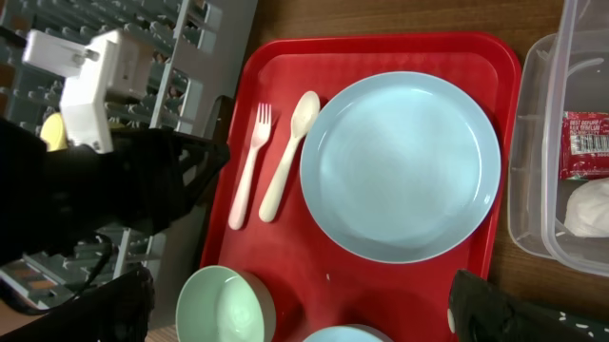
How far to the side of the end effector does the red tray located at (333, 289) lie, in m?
Right 0.032 metres.

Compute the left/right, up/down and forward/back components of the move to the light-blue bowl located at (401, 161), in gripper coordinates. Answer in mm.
Right 96 millimetres, down 47 millimetres, forward 207 millimetres.

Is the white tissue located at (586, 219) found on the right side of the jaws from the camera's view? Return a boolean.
True

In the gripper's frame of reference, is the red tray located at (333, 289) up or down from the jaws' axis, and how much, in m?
Down 0.174 metres.

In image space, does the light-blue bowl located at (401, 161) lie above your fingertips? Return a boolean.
True.

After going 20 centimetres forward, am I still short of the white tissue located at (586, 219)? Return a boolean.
False

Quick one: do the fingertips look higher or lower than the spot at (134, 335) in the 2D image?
Higher.

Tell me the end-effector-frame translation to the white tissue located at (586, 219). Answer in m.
Right 0.204 metres, down 0.053 metres, forward 0.114 metres.

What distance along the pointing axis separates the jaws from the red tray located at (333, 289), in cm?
16.8 centimetres.

